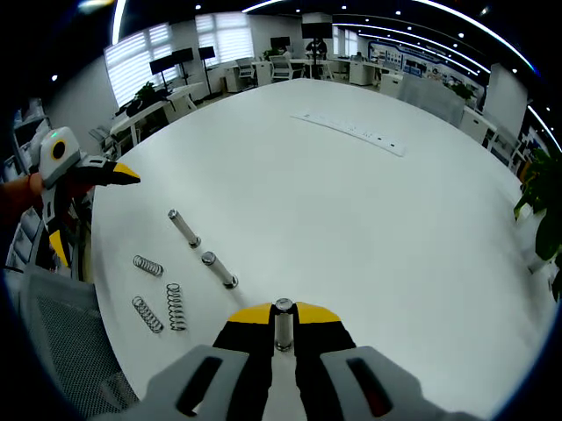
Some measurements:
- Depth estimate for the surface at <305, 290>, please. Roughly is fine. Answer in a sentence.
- Along the camera's viewing axis, the surface at <305, 290> is 0.17 m out.
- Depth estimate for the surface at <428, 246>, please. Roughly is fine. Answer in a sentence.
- Along the camera's viewing axis, the surface at <428, 246> is 0.19 m out.
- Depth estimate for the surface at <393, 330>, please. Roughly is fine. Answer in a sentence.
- Along the camera's viewing axis, the surface at <393, 330> is 0.13 m out.
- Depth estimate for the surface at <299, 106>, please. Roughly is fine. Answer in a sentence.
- Along the camera's viewing axis, the surface at <299, 106> is 0.51 m out.
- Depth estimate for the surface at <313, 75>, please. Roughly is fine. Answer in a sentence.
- Along the camera's viewing axis, the surface at <313, 75> is 2.82 m out.
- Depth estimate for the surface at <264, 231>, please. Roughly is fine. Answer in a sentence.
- Along the camera's viewing axis, the surface at <264, 231> is 0.22 m out.
